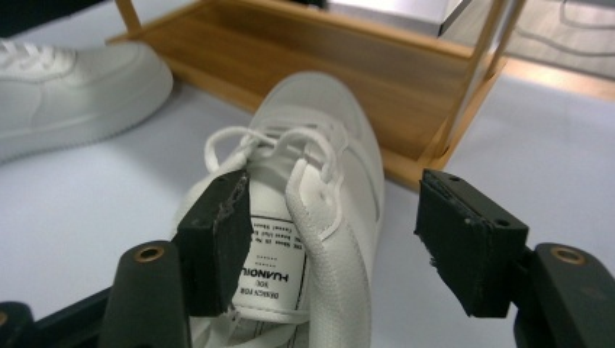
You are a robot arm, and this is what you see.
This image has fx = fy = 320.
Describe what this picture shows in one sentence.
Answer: A black gripper is positioned around a white lace-up shoe on a pale surface, with another white shoe to the left and a wooden rack behind.
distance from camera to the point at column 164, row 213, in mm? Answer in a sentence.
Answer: Looking through the camera, the point at column 164, row 213 is about 250 mm away.
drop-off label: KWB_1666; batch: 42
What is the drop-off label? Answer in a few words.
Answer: KWB_1666
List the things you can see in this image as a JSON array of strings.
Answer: ["white lace-up shoe with a printed label", "another white shoe", "wooden rack", "black gripper fingers", "pale surface", "cable"]
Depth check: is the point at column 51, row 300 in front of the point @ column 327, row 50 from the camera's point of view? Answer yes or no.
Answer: yes
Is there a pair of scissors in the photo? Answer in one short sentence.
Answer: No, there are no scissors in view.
